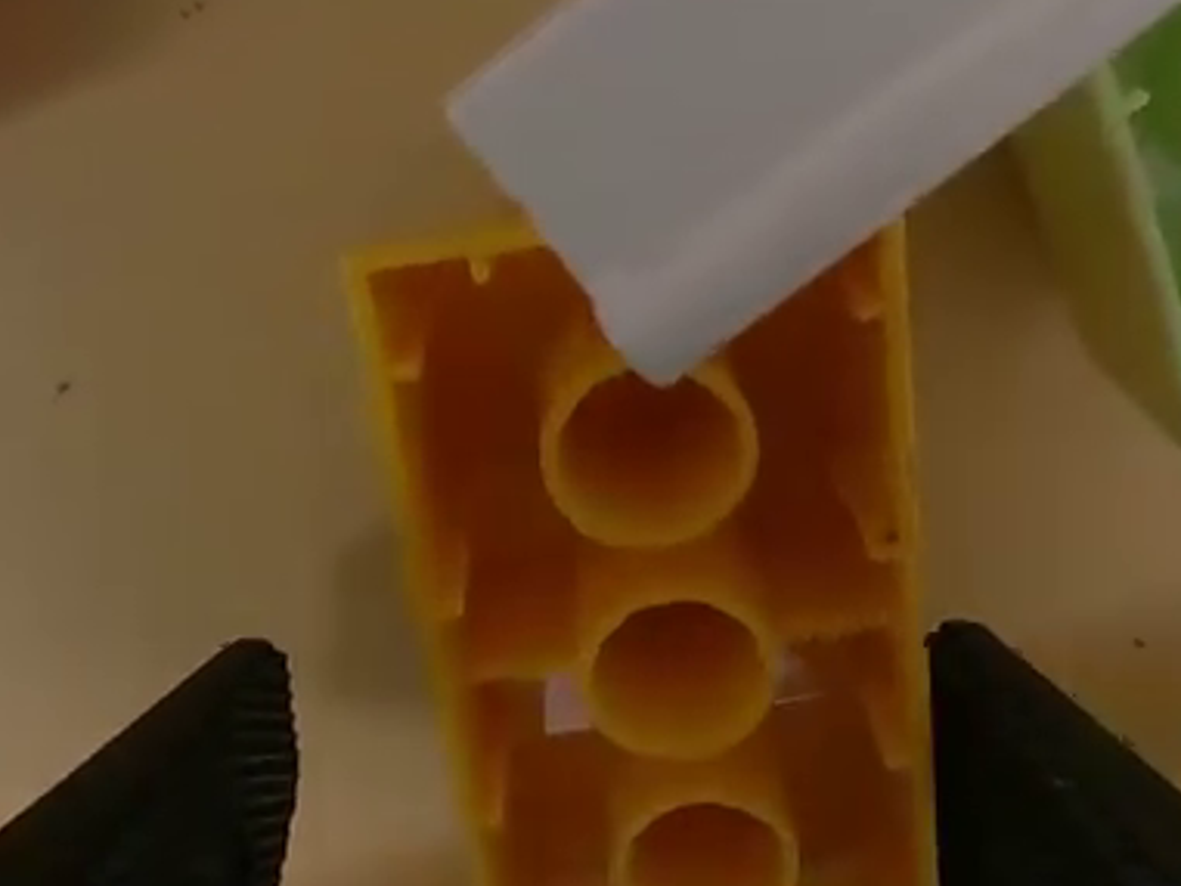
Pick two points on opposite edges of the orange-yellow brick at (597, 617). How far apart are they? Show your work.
True size ≈ 3.2 cm
Edge pixels: (423, 626), (915, 601)
Apparent size = √((915 − 423)² + (626 − 601)²) = 493 px
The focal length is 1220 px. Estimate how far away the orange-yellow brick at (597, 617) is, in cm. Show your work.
Distance = focal length × true size ÷ apparent size = 1220 × 3.2 ÷ 493 = 7.9 cm
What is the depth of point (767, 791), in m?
0.083
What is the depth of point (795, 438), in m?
0.085
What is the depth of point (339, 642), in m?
0.104
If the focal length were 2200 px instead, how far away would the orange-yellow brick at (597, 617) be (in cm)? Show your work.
Distance = focal length × true size ÷ apparent size = 2200 × 3.2 ÷ 493 = 14.3 cm
